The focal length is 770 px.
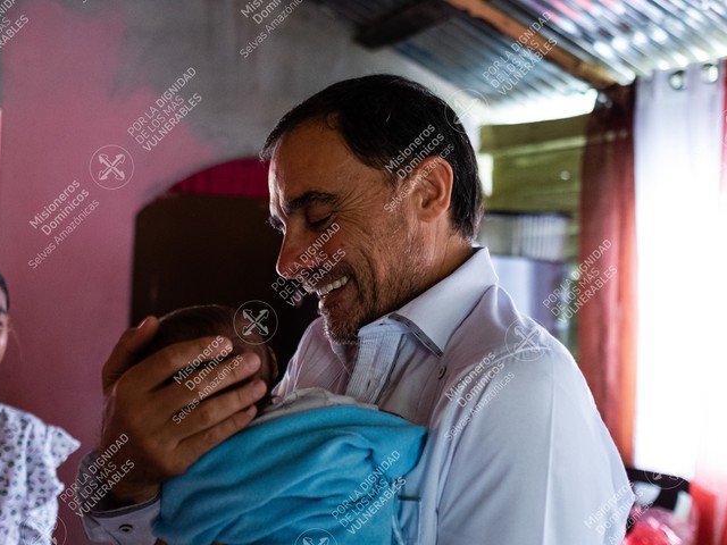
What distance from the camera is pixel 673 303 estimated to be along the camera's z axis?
3542 millimetres

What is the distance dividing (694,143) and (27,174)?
3.00m

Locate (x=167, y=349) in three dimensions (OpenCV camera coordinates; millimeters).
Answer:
(-258, 101, 1000)

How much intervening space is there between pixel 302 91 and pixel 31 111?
146 centimetres

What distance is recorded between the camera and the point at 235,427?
1.02 metres

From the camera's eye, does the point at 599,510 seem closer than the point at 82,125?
Yes

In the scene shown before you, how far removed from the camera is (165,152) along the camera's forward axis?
381 cm

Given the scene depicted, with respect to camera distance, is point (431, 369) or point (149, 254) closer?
point (431, 369)

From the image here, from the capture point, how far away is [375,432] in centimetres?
97

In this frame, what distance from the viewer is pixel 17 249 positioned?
3.40 meters

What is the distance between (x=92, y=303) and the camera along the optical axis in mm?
3636

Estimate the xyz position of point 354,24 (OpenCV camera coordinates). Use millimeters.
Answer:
(-49, -1399, 4335)

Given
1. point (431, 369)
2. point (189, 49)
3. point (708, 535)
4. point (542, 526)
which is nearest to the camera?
point (542, 526)

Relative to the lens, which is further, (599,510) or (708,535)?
(708,535)

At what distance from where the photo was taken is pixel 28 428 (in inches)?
92.9

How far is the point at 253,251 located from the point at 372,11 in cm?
145

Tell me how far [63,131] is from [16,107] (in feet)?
0.73

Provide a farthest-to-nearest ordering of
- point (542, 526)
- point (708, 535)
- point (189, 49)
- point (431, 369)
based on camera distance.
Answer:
point (189, 49) > point (708, 535) > point (431, 369) > point (542, 526)

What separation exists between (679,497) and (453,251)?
2686 millimetres

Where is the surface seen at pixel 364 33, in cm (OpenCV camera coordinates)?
(0, -135, 434)

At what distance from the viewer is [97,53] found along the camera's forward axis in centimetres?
363

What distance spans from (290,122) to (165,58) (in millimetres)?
2912

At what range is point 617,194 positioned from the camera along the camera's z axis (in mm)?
3799
